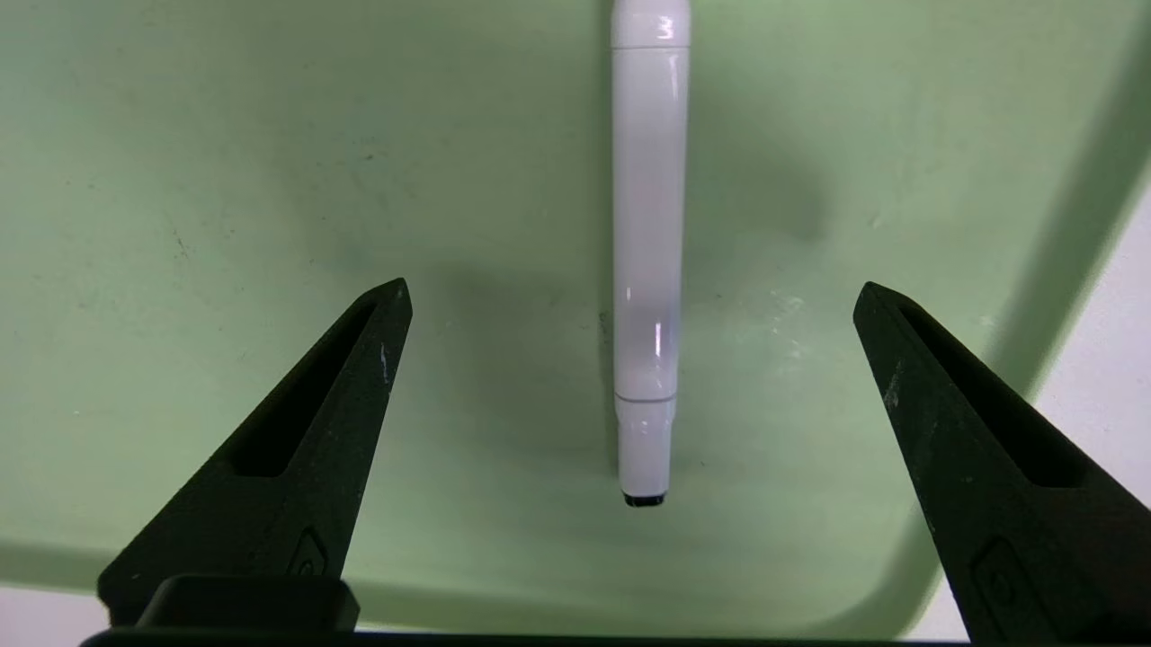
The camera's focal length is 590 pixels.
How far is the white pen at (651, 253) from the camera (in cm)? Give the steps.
Physical size ≈ 1.5 cm
Endpoints: (613, 253), (682, 253)
Size in pixels = 682 − 613 = 69 px
Depth = focal length × physical size / size in pixels = 590 × 1.5 / 69 = 12.8 cm
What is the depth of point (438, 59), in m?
0.13
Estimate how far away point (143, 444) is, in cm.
17.9
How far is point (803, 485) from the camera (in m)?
0.17
